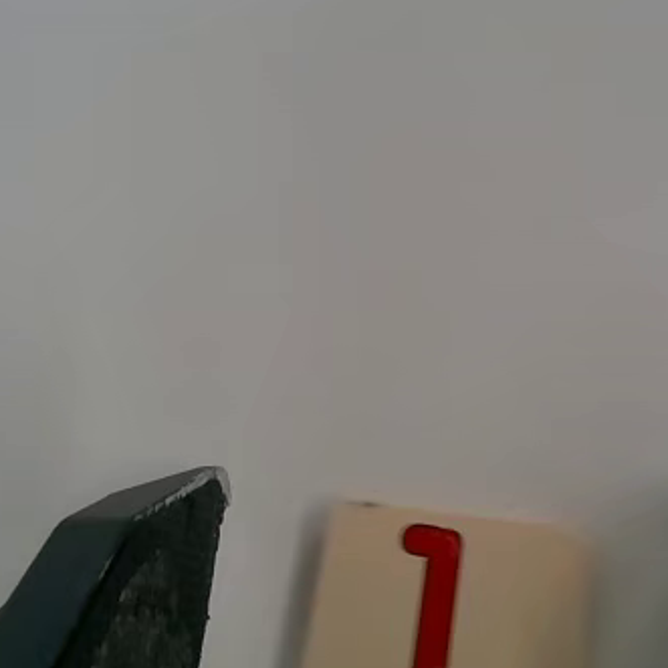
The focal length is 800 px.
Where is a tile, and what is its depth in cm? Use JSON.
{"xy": [442, 618], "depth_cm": 10.5}
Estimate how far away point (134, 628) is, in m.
0.07
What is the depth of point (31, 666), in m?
0.06
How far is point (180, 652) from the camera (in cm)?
8.3
